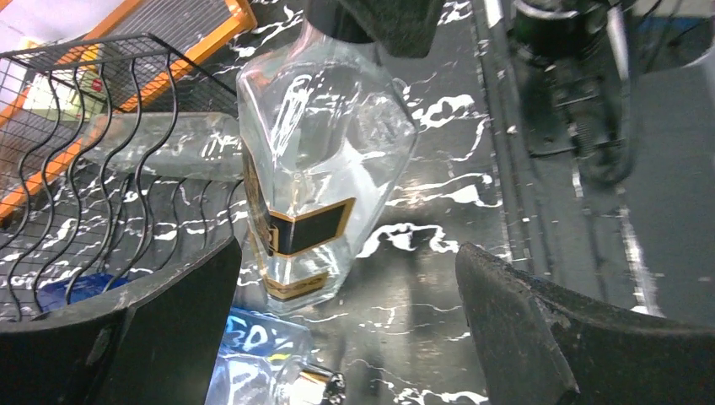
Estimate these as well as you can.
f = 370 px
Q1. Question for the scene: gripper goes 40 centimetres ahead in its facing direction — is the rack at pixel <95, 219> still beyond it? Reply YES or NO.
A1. NO

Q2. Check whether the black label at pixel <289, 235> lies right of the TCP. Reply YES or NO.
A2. NO

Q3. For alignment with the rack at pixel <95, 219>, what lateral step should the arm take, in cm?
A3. Probably 31.6 centimetres left.

